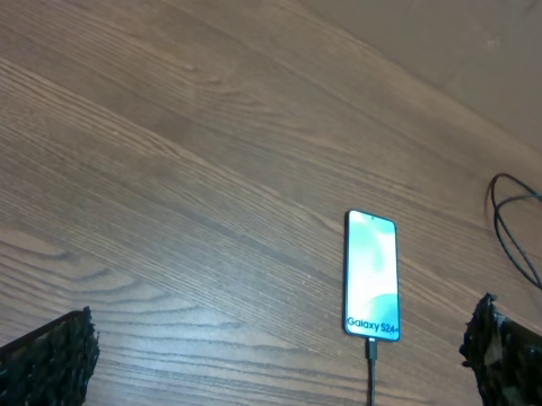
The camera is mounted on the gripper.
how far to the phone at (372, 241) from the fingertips The phone at (372, 241) is 40cm away.
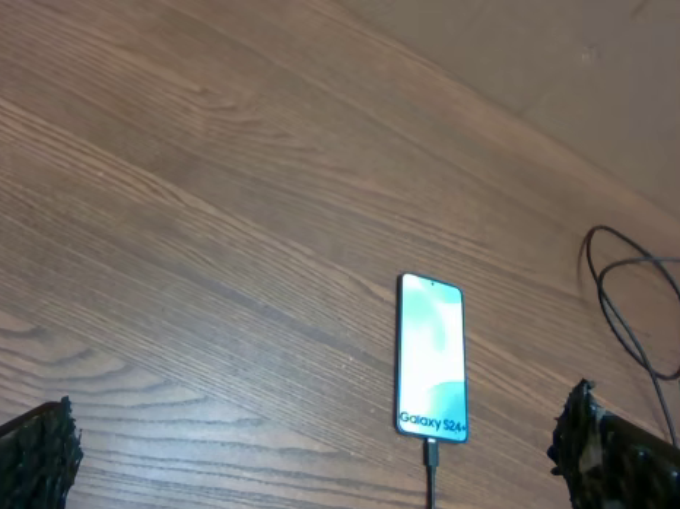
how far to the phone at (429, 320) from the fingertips The phone at (429, 320) is 40cm away.
